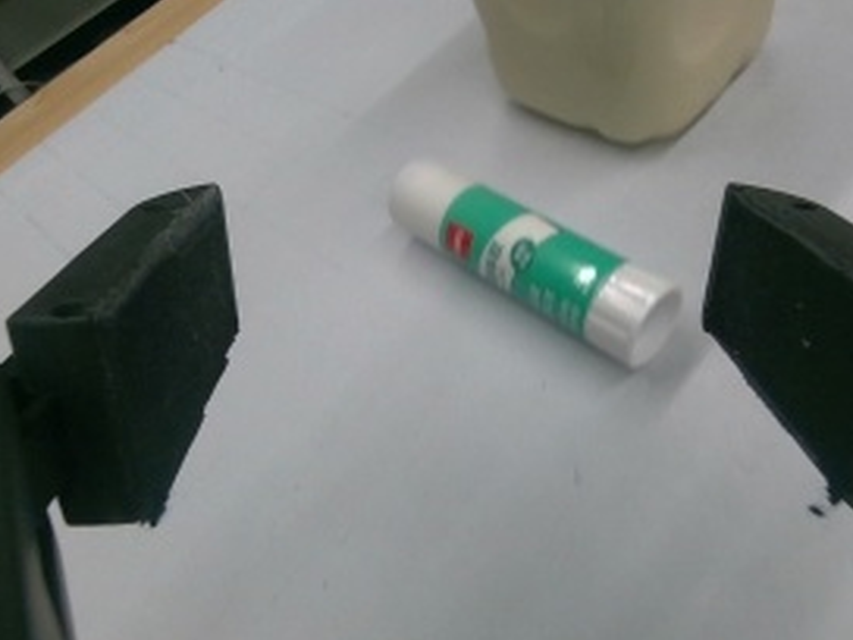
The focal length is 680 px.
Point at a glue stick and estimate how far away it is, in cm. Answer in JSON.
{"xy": [609, 302], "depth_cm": 17.8}
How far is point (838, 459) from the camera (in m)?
0.08
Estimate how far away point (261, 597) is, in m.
0.18
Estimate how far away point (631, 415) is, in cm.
18.1
